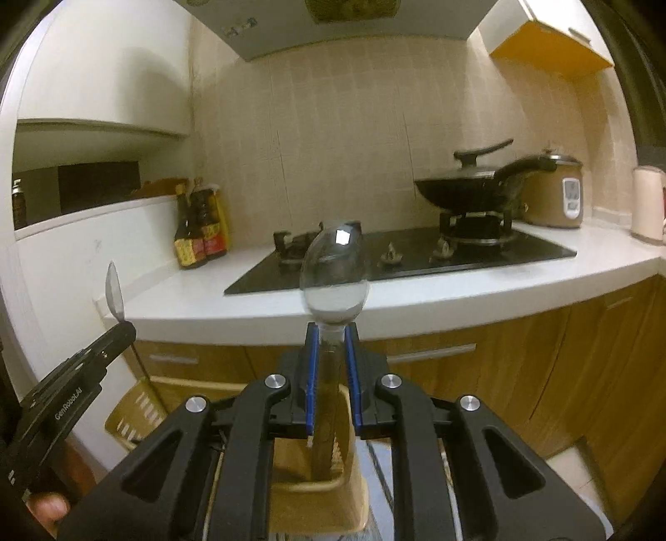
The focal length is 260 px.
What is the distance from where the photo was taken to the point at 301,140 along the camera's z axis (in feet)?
2.70

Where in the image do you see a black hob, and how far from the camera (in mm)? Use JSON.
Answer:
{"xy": [416, 258], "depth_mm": 476}

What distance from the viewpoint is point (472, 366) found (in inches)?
14.65

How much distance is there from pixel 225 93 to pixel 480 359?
1166 millimetres

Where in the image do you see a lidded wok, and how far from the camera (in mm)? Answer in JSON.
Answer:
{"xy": [470, 187], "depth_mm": 480}

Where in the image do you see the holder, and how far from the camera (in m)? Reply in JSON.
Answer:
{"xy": [133, 411], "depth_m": 0.145}

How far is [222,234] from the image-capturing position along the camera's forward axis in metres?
0.85

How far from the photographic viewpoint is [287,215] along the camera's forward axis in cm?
91.4

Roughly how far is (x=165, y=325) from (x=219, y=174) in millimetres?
703

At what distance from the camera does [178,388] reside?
169mm

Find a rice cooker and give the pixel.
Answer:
(553, 192)

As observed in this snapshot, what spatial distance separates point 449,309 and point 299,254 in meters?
0.40

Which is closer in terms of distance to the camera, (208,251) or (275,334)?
(275,334)

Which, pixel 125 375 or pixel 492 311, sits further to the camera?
pixel 125 375

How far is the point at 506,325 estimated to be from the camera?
33.8cm

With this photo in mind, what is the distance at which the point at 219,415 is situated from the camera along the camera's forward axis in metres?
0.07

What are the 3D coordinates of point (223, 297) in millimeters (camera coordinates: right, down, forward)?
(-202, 48, 446)

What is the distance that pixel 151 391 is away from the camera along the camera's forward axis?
173 mm

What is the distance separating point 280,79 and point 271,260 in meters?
0.70

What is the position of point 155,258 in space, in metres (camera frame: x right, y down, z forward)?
(-0.546, -0.041, 0.658)

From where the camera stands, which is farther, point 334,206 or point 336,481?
point 334,206
